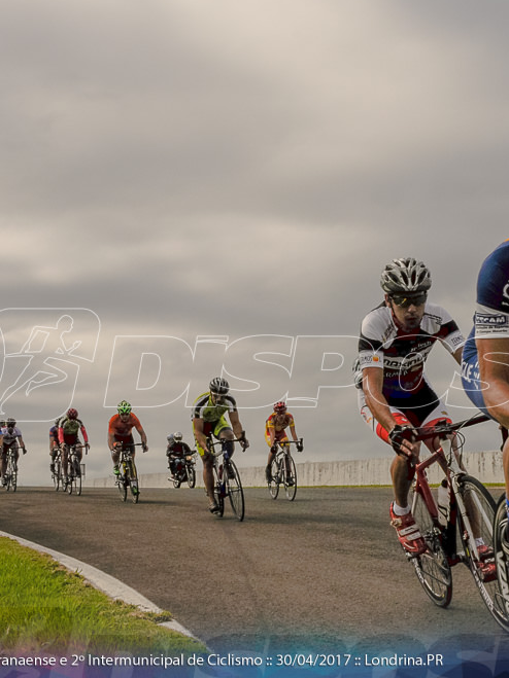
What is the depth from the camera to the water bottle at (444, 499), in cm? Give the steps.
Edges: (442, 480), (444, 524)
Real size across the line of sight ~ 32.0 cm
Size in the image = sqrt((444 - 442)**2 + (524 - 480)**2) = 44 px
Focal length ~ 890 px
Distance from the camera = focal length * real size / size in the image = 890 * 32.0 / 44 = 647.3 cm
